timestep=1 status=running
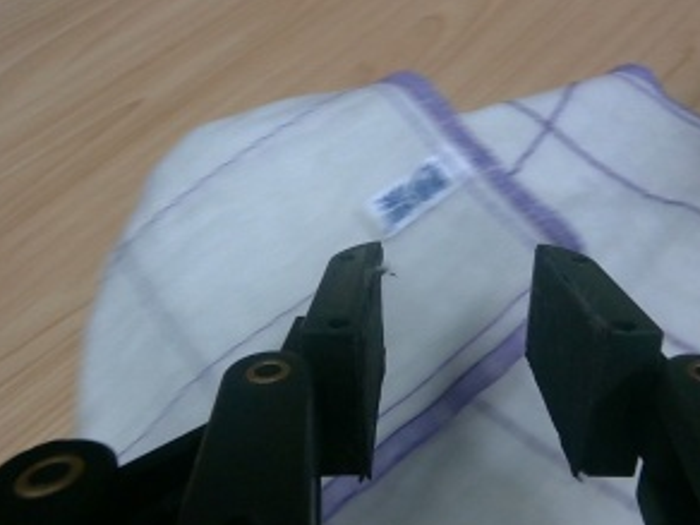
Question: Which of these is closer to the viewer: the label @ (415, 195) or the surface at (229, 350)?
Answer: surface at (229, 350)

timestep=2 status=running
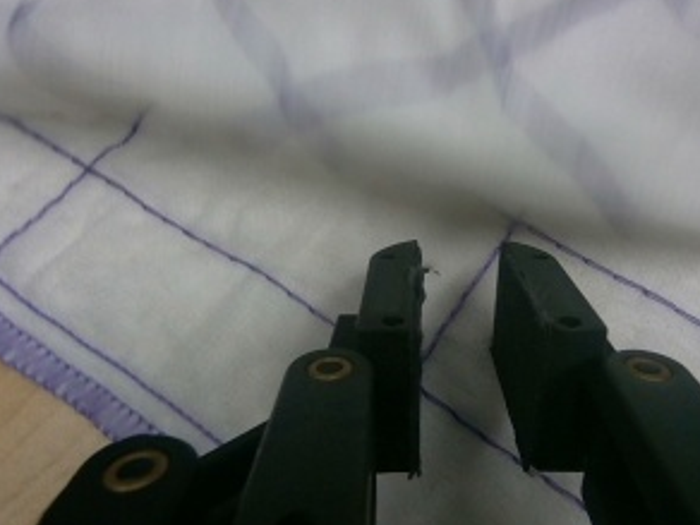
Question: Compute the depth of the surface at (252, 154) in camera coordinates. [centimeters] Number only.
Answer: 13.1

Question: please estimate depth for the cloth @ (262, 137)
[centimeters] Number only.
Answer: 13.2

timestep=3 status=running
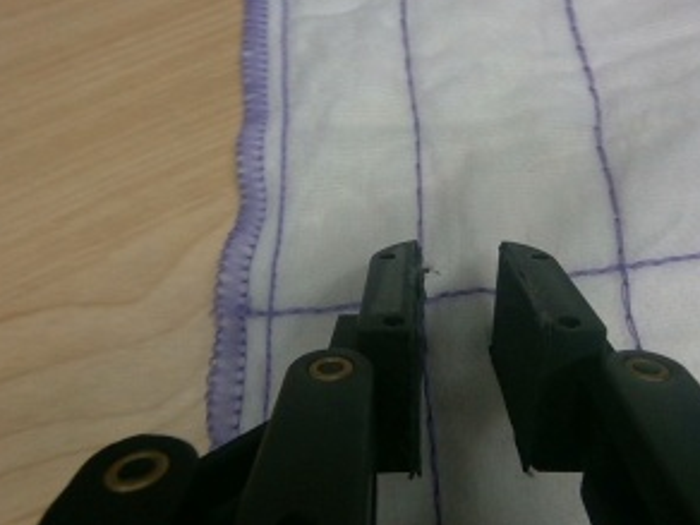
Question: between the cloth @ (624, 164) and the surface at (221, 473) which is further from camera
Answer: cloth @ (624, 164)

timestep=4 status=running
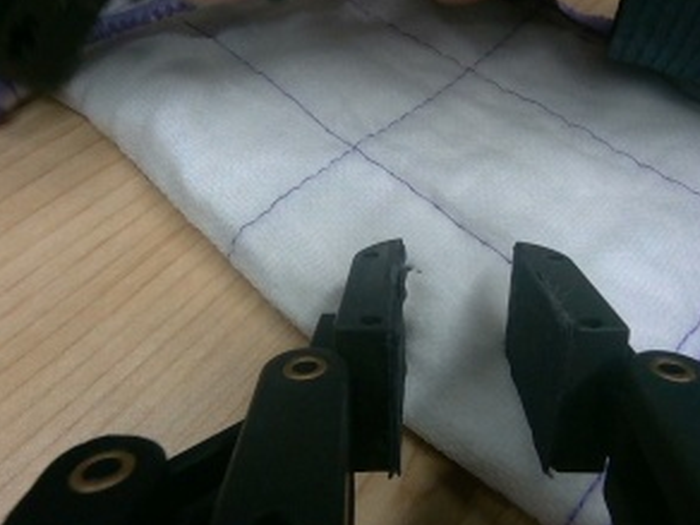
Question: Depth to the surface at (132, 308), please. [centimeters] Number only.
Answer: 12.0

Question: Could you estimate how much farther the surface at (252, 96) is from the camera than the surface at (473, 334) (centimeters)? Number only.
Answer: 4.9

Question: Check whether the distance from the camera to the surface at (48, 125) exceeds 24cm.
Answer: No.

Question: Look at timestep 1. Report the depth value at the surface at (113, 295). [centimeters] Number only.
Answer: 17.1

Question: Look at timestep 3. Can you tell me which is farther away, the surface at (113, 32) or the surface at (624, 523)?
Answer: surface at (113, 32)

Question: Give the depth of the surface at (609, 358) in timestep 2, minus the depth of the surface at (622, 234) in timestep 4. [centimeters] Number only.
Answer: -5.1

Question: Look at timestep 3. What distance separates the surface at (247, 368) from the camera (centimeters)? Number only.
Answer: 11.4

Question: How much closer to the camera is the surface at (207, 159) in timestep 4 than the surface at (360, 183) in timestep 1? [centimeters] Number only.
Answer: 4.2

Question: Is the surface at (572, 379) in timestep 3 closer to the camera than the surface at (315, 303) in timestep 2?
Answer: Yes.

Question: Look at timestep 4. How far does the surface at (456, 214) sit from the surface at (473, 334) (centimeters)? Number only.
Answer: 3.9

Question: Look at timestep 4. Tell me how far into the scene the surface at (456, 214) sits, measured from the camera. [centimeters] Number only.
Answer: 12.5

